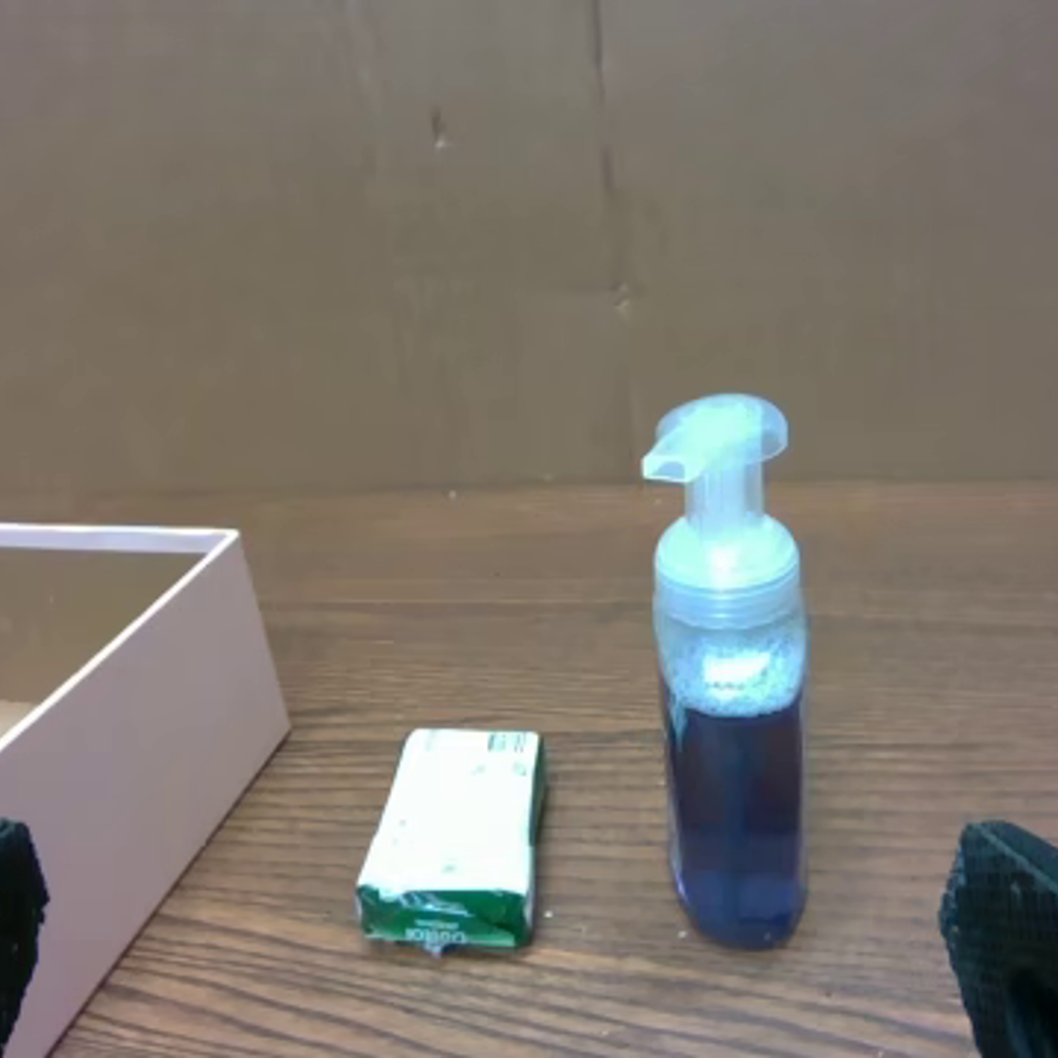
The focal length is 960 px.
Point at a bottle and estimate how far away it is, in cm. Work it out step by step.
Pixel: (727, 601)
Endpoints: (664, 677), (807, 667)
Size in pixels = √((807 − 664)² + (677 − 667)²) = 143 px
Physical size ≈ 4.1 cm
Distance from the camera = focal length × physical size / size in pixels = 960 × 4.1 / 143 = 27.5 cm
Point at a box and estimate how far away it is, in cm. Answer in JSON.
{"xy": [7, 671], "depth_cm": 48.3}
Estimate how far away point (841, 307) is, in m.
0.554
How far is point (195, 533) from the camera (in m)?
0.410
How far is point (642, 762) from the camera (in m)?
0.392
